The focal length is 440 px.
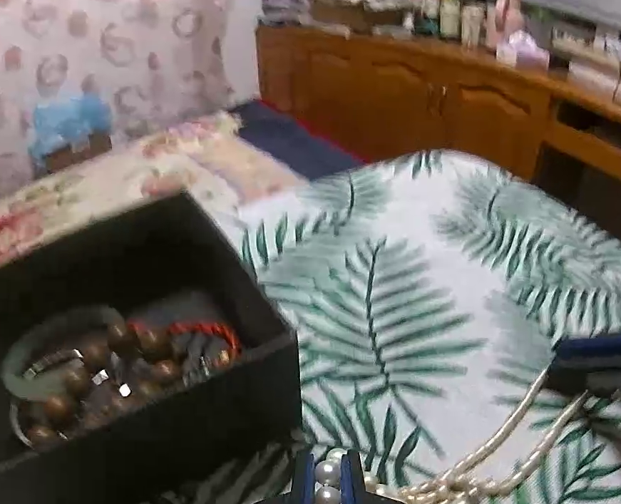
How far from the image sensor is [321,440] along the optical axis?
0.546 feet

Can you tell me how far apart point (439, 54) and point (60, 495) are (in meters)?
1.50

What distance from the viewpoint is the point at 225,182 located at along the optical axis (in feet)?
3.30

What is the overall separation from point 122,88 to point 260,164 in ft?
3.80

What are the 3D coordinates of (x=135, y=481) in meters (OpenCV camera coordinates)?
(-0.065, 0.079, 0.133)

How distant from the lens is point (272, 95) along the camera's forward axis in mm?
2168

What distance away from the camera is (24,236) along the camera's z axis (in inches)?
35.25

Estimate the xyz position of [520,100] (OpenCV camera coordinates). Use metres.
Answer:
(0.593, -0.475, 1.135)

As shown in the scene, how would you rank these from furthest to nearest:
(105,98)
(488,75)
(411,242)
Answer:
(105,98) > (488,75) > (411,242)

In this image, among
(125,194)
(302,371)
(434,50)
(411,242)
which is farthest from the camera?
(434,50)

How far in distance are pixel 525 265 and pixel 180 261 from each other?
0.21m

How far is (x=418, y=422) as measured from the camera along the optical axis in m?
0.17

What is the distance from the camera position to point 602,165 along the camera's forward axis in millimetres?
982

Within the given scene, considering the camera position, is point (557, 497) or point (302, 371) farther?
point (302, 371)

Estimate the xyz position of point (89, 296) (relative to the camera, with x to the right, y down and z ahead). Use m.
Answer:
(-0.121, 0.019, 0.218)

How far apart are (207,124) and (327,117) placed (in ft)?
2.25

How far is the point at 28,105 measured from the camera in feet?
5.13

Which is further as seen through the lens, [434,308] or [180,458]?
[434,308]

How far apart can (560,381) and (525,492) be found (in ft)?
0.20

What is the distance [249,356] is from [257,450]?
0.06m

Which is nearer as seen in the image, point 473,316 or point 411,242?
point 473,316

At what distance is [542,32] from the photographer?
127.1cm

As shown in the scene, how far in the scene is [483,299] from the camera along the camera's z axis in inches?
9.30
